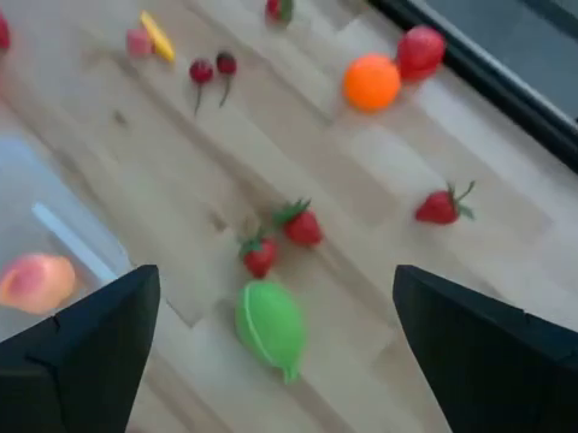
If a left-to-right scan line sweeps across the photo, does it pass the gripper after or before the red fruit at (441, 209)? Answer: before
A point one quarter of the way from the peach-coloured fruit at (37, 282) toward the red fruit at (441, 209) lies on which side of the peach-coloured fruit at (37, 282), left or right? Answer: right
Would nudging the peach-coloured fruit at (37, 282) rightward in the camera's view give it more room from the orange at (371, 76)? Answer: no
